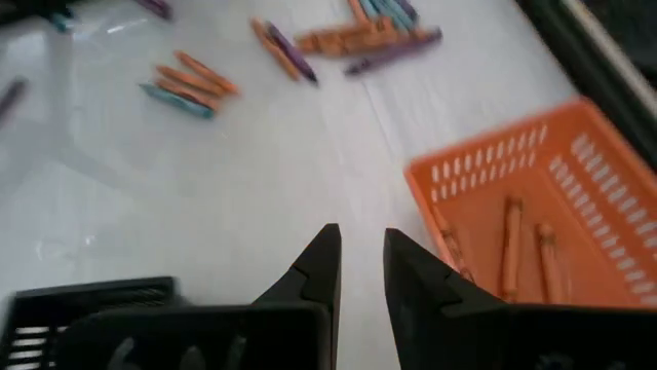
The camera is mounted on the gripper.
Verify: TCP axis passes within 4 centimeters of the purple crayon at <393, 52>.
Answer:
no
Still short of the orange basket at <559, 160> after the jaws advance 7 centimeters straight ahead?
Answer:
yes
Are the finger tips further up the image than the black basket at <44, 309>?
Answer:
yes
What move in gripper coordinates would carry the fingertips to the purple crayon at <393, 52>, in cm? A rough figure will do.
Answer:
right 4 centimeters, up 6 centimeters, forward 21 centimeters
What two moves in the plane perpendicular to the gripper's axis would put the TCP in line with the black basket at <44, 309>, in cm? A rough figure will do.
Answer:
left 20 centimeters, down 9 centimeters
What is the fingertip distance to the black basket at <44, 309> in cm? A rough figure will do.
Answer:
approximately 23 centimeters
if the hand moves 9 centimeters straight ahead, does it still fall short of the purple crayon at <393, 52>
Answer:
yes
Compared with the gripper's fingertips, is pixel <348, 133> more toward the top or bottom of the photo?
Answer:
top
